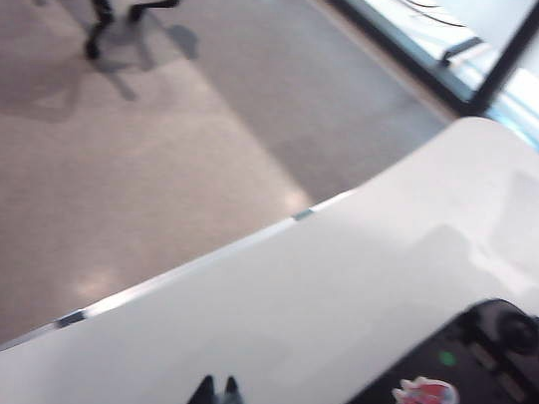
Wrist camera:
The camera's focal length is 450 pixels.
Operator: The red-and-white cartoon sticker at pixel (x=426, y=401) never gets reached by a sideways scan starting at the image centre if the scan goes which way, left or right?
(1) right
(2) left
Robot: 2
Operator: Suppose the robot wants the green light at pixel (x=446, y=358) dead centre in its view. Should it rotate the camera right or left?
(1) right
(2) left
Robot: 1
